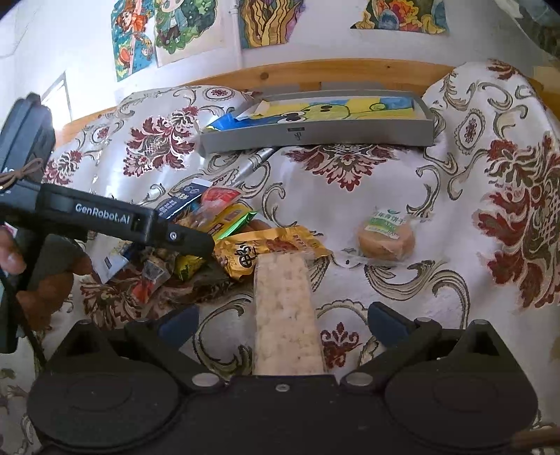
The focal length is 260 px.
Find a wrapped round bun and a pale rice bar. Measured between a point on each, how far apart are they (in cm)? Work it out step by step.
Wrapped round bun: at (385, 239), depth ~ 20.2 cm
Pale rice bar: at (285, 315), depth ~ 14.3 cm
Offset across the image ~ 9.2 cm
Depth offset = 20.2 - 14.3 = 5.9 cm
Distance = sqrt(offset across the image**2 + depth offset**2) = sqrt(9.2**2 + 5.9**2) = 10.9 cm
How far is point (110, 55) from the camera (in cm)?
66.0
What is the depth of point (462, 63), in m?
0.401
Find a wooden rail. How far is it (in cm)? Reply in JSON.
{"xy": [315, 71], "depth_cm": 49.6}
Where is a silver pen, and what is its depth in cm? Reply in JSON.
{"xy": [252, 162], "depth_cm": 35.1}
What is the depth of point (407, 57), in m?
0.453
